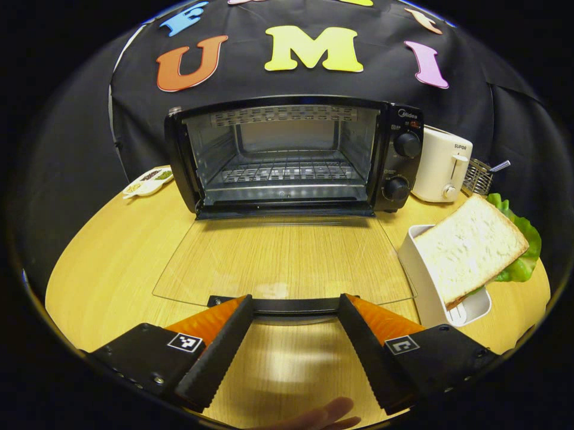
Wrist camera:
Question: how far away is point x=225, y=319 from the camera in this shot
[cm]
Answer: Close to 10 centimetres.

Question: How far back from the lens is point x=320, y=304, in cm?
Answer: That's 15 centimetres.

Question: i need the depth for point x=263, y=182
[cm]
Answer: Its depth is about 30 centimetres.

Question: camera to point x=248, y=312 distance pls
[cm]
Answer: About 13 centimetres from the camera.

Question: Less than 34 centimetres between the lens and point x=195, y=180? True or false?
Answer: true

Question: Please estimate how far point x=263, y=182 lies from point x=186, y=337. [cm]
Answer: Around 26 centimetres.

